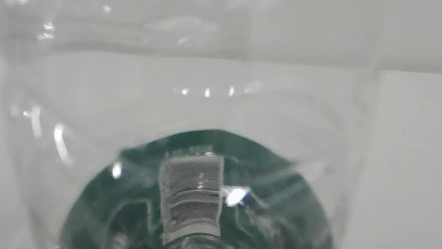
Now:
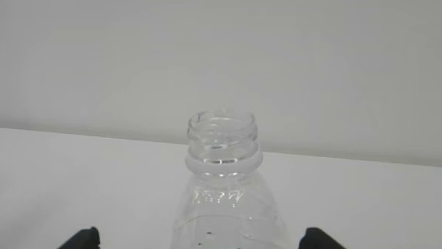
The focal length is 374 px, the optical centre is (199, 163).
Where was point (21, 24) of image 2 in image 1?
out of view
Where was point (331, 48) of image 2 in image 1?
out of view
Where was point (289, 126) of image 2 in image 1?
[302, 24]
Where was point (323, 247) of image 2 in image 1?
on the gripper
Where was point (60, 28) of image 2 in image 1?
out of view
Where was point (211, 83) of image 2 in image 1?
out of view
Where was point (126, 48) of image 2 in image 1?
out of view
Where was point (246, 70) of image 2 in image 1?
out of view
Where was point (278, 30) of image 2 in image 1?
out of view
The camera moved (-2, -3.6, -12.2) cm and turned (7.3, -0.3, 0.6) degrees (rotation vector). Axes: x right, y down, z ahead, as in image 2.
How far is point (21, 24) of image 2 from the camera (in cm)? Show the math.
In image 1: out of view, so can't triangulate
Estimated depth ≈ 52.4 cm
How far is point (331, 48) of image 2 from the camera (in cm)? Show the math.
In image 1: out of view, so can't triangulate
Estimated depth ≈ 42.0 cm
